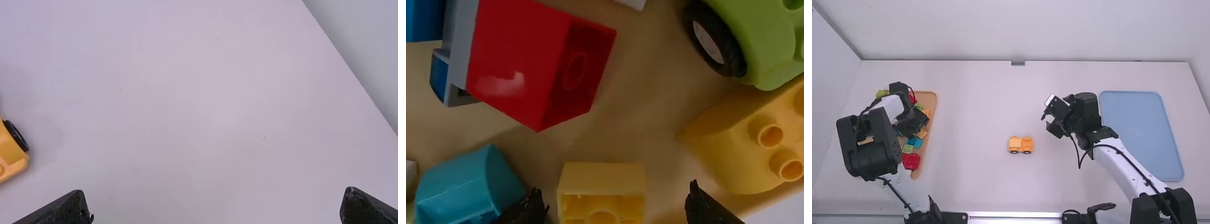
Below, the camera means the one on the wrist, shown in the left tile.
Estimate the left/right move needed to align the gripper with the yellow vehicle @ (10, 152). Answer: Probably 13.7 centimeters left.
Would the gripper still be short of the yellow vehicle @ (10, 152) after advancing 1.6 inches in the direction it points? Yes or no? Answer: yes
